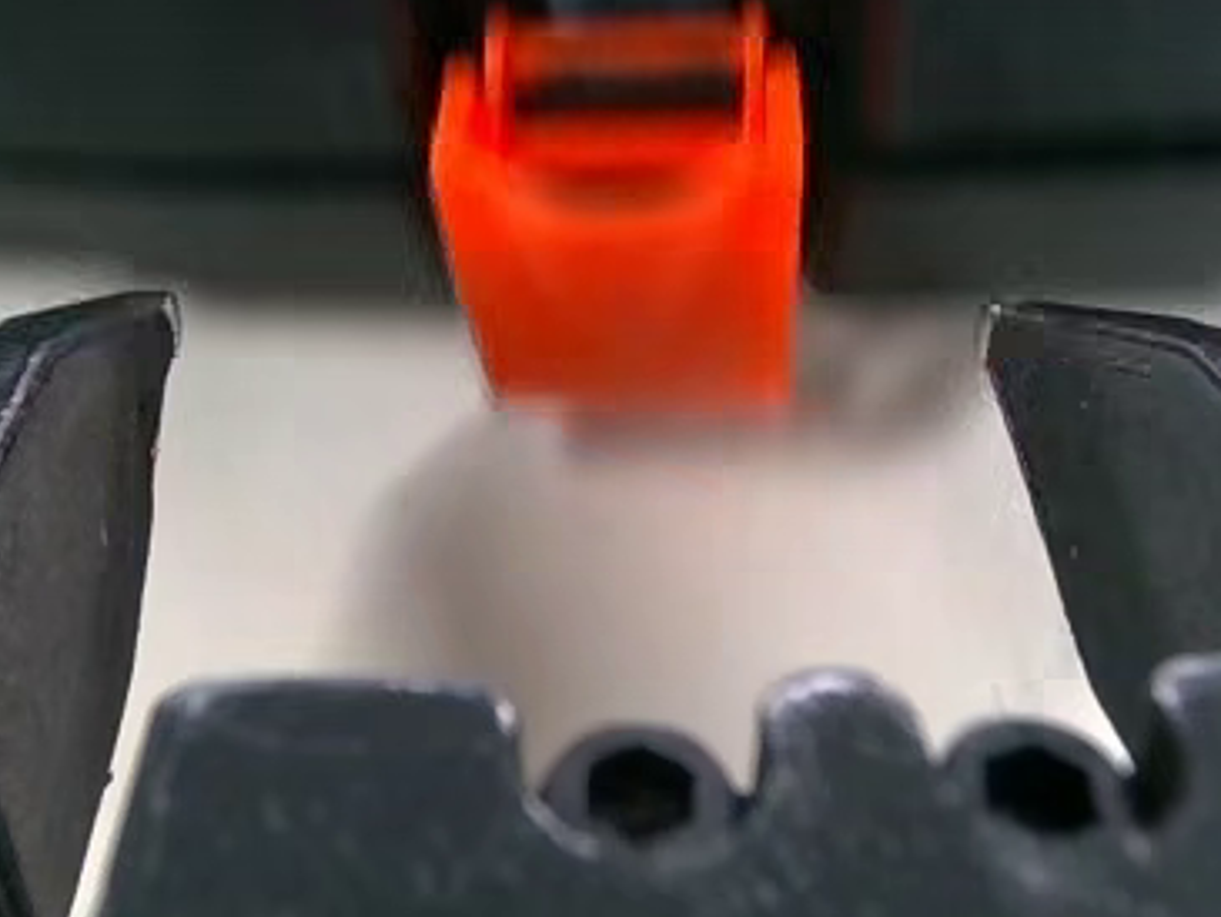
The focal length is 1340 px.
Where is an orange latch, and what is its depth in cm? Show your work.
Position in the image: (617, 209)
Edge pixels: (436, 209), (801, 209)
Apparent size = 801 − 436 = 365 px
Physical size ≈ 2.6 cm
Distance from the camera = focal length × physical size ÷ apparent size = 1340 × 2.6 ÷ 365 = 9.5 cm
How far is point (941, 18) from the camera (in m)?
0.10
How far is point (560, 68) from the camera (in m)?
0.10
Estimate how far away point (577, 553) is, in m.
0.12
